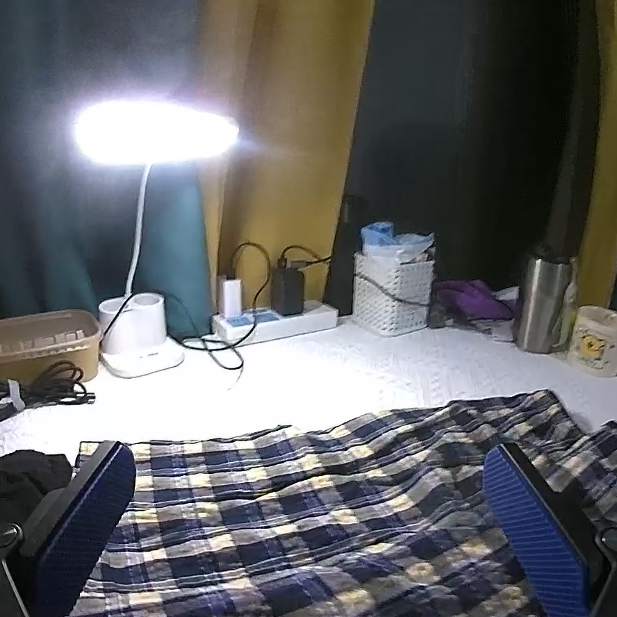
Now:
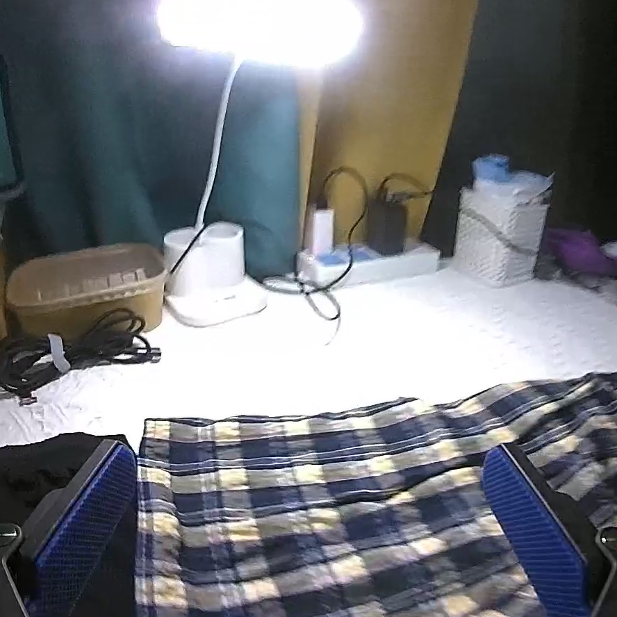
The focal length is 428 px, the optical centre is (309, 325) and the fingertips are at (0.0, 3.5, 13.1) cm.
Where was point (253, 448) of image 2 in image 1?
[159, 463]
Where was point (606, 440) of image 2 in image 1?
[458, 451]
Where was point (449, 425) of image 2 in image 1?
[314, 444]
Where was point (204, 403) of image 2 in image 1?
[125, 432]
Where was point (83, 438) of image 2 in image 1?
[36, 454]
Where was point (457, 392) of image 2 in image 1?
[330, 422]
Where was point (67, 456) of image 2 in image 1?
[24, 467]
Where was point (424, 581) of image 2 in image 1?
[280, 554]
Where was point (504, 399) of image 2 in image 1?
[369, 424]
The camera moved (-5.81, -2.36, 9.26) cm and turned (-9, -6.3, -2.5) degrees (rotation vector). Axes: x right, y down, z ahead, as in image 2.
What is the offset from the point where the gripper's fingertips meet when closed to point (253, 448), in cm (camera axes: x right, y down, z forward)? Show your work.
In image 1: (159, 463)
Lens distortion: too large to triangulate
Depth by eye ≈ 27.8 cm
Right of the camera ≈ -3.8 cm
Down from the camera ≈ 8.3 cm
From the fingertips = (right, down, depth) - fingertips = (-3.8, 8.3, 27.8) - (0.0, 3.5, 13.1) = (-3.8, 4.8, 14.7) cm
Is that point where the fingertips would close? no
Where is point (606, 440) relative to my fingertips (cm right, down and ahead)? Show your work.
In image 1: (458, 451)
Lens distortion: too large to triangulate
Depth by eye ≈ 26.0 cm
Right of the camera ≈ 22.7 cm
Down from the camera ≈ 8.8 cm
From the fingertips = (right, down, depth) - fingertips = (22.7, 8.8, 26.0) - (0.0, 3.5, 13.1) = (22.7, 5.3, 12.9) cm
Is that point where the fingertips would close? no
